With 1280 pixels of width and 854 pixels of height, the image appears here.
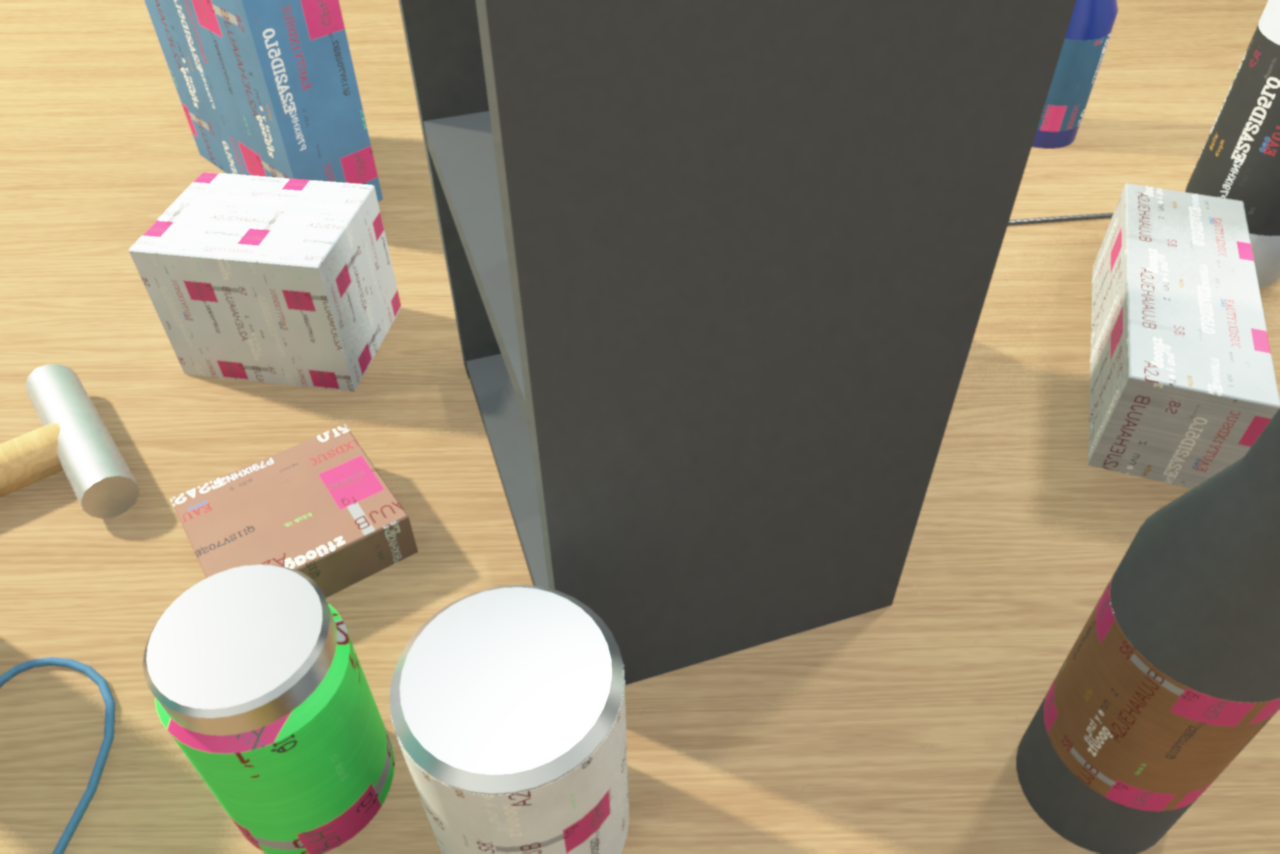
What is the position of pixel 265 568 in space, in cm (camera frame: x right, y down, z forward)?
(-13.0, 4.9, 33.0)

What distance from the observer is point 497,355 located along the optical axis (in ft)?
1.84

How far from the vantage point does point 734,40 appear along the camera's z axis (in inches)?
9.09

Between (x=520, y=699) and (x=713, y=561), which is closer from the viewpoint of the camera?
(x=520, y=699)

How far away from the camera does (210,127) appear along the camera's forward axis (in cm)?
71.1

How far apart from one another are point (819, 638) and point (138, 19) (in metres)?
0.94

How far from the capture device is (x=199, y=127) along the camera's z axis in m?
0.73

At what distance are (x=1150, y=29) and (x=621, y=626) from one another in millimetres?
871

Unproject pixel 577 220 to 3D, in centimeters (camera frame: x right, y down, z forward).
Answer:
(-1.6, -5.4, 25.1)

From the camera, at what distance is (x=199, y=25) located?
62.9cm

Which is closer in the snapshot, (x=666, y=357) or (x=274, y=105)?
(x=666, y=357)

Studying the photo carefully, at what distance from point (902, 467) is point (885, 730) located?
11.6 cm

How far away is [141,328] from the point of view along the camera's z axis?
23.73 inches

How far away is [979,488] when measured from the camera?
0.50 m

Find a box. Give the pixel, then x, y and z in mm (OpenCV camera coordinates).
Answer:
(301,515), at (-161, 42, 454)

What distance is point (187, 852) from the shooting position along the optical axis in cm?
36.9

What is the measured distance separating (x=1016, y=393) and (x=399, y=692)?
0.40 metres

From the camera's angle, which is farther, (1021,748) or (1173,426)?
(1173,426)
